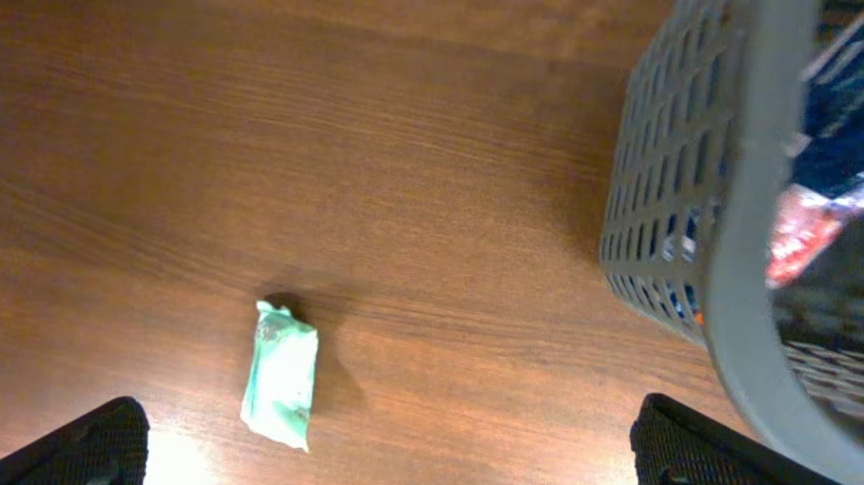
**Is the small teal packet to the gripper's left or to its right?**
left

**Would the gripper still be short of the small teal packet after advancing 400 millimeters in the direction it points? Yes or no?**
No.

